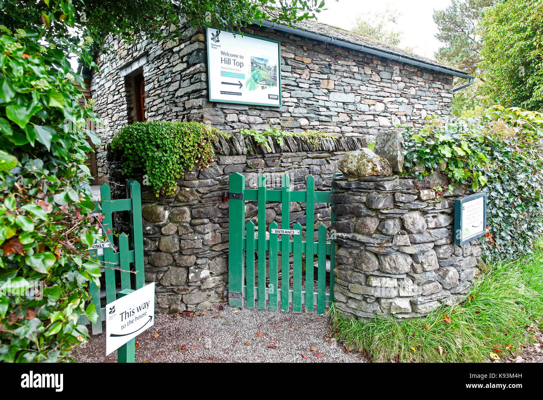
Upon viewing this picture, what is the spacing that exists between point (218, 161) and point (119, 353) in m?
2.26

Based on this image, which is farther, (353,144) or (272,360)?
(353,144)

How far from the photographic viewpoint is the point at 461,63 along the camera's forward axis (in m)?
20.5

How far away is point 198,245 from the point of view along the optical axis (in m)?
3.45

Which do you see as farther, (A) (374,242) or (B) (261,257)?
(B) (261,257)

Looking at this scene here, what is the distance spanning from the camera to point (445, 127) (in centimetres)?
325

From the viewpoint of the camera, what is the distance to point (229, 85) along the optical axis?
5199 mm

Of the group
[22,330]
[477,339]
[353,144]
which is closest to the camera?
[22,330]

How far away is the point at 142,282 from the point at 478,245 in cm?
359

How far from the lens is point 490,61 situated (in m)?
10.2

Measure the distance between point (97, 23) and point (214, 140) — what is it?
1.74 metres

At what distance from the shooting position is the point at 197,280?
3494mm

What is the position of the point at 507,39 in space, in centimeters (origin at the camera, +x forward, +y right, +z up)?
(922, 685, 466)

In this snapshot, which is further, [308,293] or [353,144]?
[353,144]

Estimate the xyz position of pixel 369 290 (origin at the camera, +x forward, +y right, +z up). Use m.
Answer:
(2.86, 0.89, -0.81)

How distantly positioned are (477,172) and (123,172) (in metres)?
3.65

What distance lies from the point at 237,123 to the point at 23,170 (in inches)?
167

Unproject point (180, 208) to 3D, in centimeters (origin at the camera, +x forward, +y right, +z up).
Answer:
(339, -97, -9)

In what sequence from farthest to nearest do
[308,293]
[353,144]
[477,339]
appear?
[353,144] → [308,293] → [477,339]

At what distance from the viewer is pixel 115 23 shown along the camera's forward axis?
3.58 metres

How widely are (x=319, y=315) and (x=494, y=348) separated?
1548 millimetres

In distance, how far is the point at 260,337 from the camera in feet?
9.95

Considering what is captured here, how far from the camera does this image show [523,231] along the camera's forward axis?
406 centimetres
